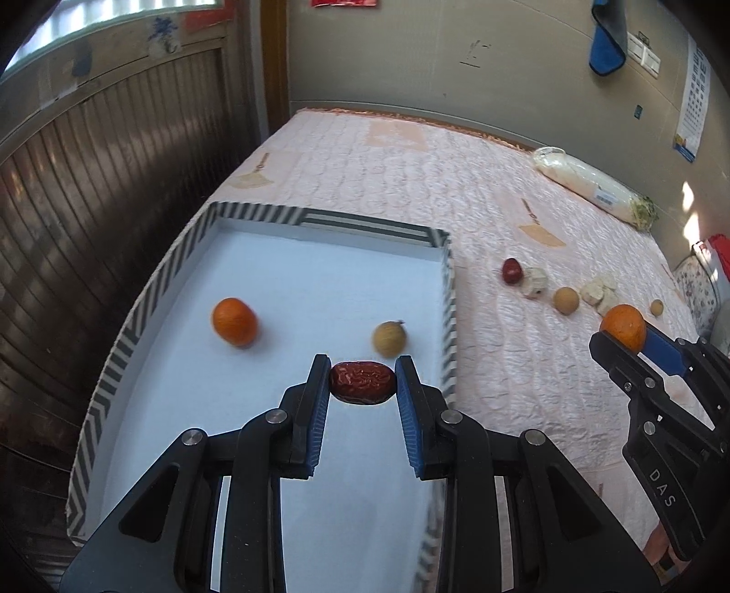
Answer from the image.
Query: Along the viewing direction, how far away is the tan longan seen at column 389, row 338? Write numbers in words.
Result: eighteen centimetres
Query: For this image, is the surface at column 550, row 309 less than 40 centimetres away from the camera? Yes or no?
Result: yes
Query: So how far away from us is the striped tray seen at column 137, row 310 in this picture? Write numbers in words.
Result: sixteen centimetres
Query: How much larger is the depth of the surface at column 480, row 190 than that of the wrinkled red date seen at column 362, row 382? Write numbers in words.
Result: twenty-four centimetres
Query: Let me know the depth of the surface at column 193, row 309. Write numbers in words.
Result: twenty centimetres
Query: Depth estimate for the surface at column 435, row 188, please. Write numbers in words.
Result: thirty-three centimetres
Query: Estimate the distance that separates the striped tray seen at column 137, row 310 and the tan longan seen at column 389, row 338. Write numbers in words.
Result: eighteen centimetres
